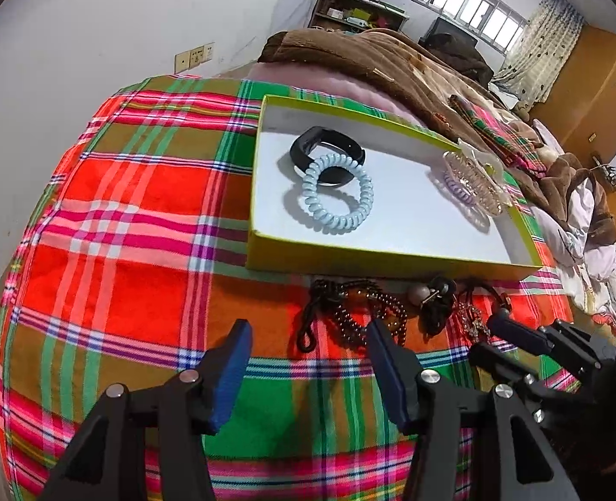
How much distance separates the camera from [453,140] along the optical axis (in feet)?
1.373

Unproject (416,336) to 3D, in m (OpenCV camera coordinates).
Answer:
(0.069, 0.054, 0.152)

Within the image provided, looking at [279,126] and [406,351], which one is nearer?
[406,351]

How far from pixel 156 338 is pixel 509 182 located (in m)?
0.506

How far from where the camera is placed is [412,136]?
0.786ft

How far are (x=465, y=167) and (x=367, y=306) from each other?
0.190 m

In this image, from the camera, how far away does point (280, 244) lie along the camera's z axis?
0.124m

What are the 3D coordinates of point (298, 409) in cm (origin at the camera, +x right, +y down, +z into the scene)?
(-0.5, 7.8, 11.3)

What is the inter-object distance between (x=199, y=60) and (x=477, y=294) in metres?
1.271

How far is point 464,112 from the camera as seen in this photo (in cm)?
58.0

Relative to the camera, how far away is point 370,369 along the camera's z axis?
134 mm

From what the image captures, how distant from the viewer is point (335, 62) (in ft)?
1.187

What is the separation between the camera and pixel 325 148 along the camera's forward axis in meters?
0.224

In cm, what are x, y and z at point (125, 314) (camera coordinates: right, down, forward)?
(-9.5, 3.2, 11.0)

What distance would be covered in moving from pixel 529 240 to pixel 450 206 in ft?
0.343

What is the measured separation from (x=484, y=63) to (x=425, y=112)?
216.0 centimetres

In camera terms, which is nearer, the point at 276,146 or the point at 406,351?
the point at 406,351

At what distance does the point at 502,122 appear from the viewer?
2.408 ft

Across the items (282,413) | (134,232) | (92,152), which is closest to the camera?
(282,413)

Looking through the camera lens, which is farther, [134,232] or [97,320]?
[134,232]

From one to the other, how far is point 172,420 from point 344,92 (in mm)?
455

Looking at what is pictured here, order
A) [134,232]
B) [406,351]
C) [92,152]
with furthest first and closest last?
[92,152], [134,232], [406,351]

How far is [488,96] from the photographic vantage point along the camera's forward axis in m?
1.190
